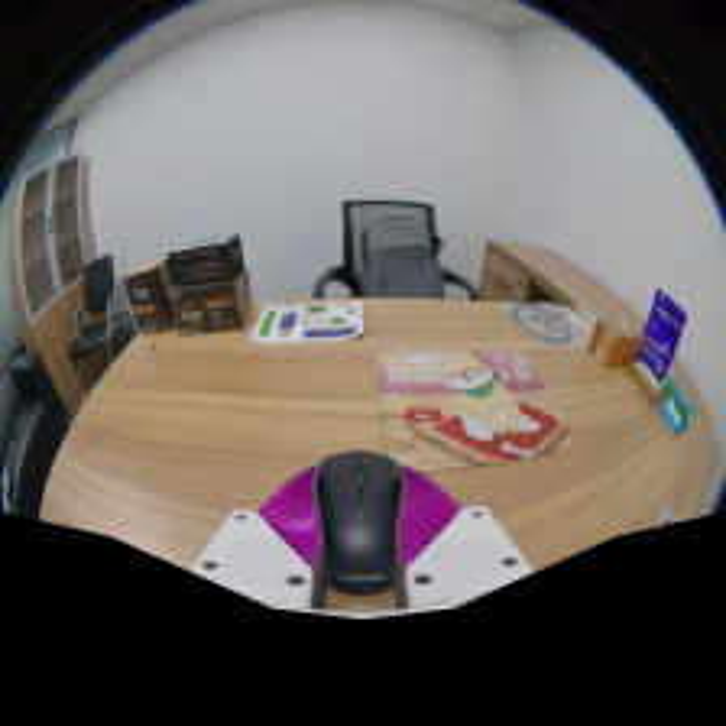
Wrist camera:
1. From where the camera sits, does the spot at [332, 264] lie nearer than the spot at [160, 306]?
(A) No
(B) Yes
(A)
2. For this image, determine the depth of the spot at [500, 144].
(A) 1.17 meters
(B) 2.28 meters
(A)
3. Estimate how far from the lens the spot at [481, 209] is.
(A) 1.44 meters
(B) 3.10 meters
(A)
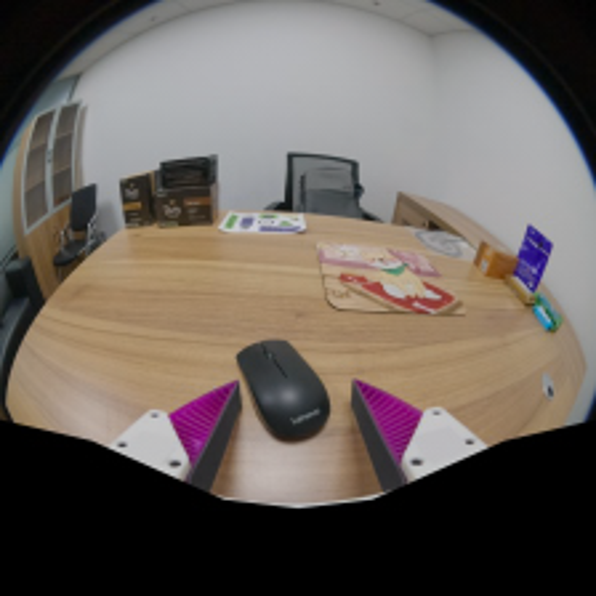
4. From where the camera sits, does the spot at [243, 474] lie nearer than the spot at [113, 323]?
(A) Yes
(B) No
(A)
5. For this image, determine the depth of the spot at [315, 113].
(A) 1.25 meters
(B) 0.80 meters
(A)
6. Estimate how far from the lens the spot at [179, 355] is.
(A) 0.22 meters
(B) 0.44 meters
(A)
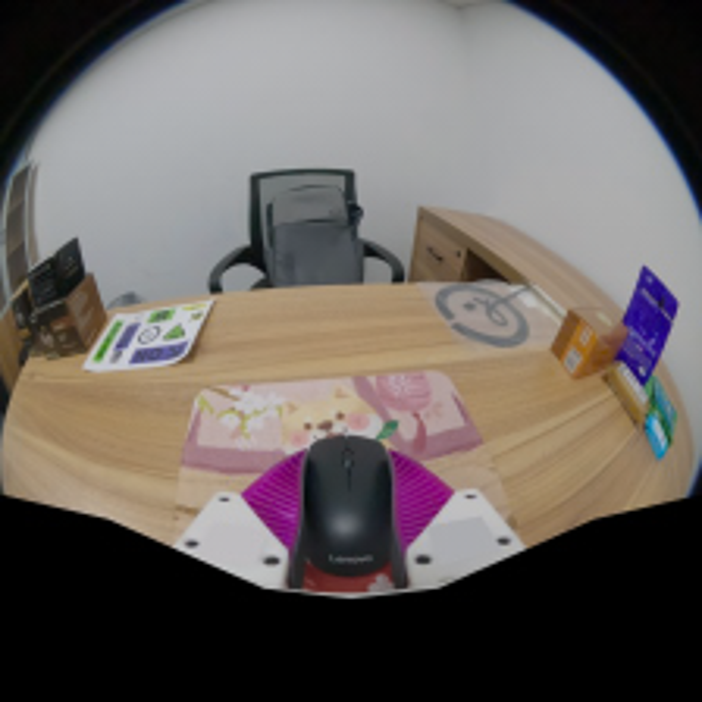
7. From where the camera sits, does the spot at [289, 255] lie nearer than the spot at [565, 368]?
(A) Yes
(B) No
(B)
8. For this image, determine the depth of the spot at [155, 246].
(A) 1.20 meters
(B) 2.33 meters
(A)
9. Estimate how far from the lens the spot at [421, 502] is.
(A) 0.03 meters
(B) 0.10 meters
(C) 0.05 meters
(B)
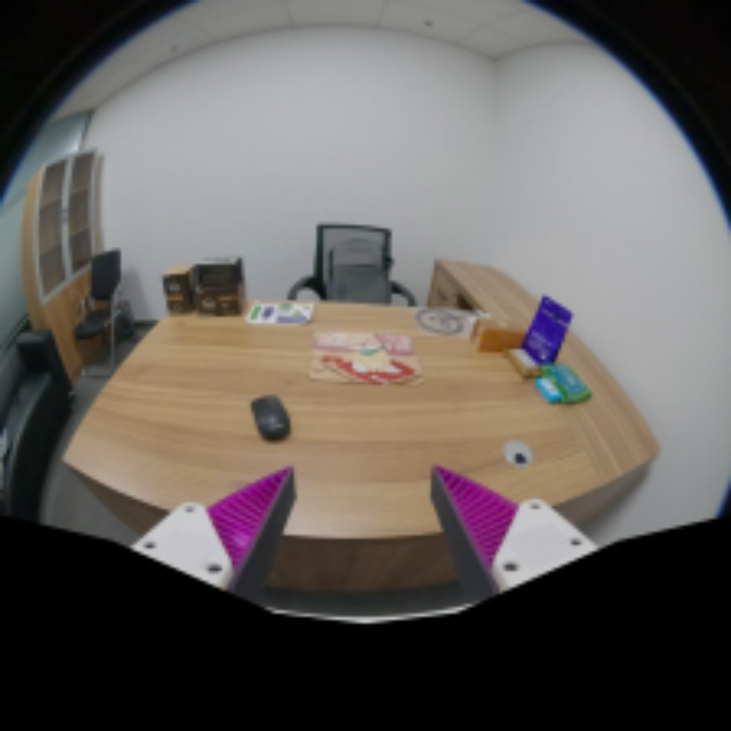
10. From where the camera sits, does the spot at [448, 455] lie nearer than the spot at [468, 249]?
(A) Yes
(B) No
(A)
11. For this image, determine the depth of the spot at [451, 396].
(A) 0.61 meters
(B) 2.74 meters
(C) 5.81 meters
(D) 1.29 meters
(A)
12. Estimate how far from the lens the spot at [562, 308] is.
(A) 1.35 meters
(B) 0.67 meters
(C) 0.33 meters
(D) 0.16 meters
(B)
